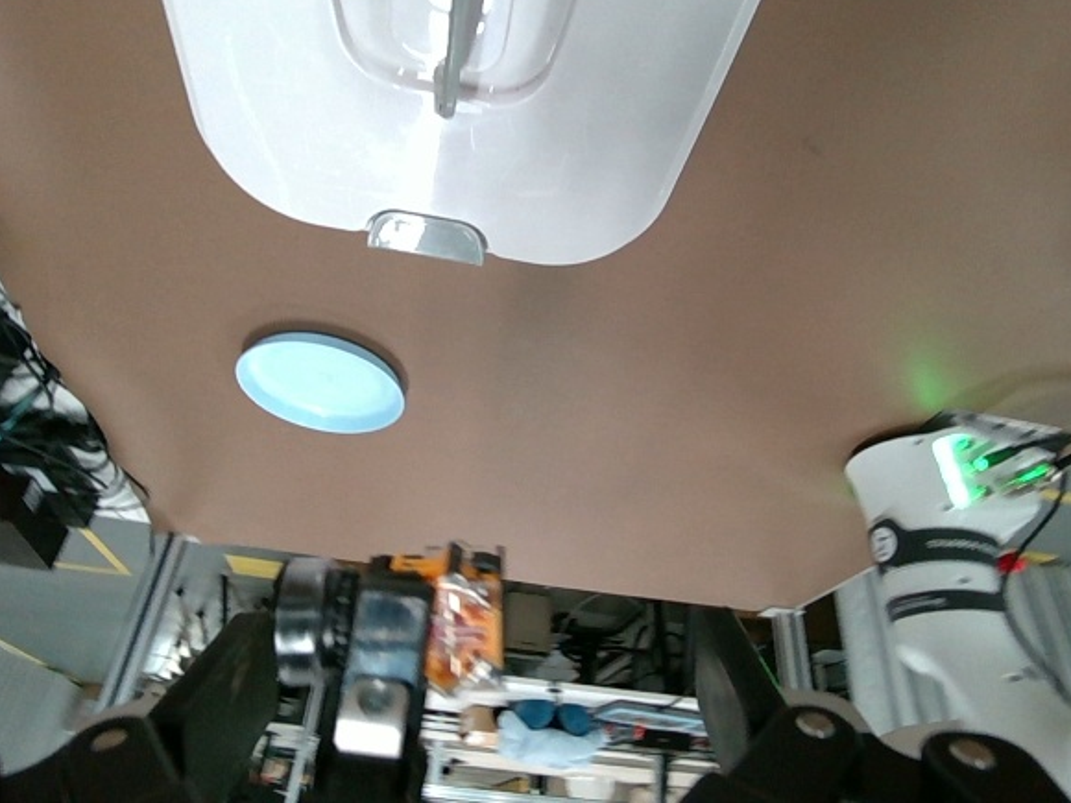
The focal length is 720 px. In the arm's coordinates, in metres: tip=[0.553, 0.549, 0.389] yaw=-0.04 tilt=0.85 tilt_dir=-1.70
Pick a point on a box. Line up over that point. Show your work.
Box: at (545, 159)
Where the gripper would land: (555, 47)
Error right in the picture ≈ -0.003 m
Error up in the picture ≈ -0.057 m
Picture right, in the arm's axes = (cos(yaw), sin(yaw)) = (cos(-0.04), sin(-0.04)) = (0.999, -0.040)
Picture up, in the arm's axes = (-sin(yaw), cos(yaw)) = (0.040, 0.999)
Move = error right * picture right + error up * picture up = -0.003 * (0.999, -0.040) + (-0.057) * (0.040, 0.999) = (-0.005, -0.057) m
Target = tip + move = (0.553, 0.549) + (-0.005, -0.057) = (0.548, 0.492) m
Distance to move = sqrt((-0.005)^2 + (-0.057)^2) = 0.057 m
Already lined up (within 0.02 m)? 0.057 >= 0.02, so no
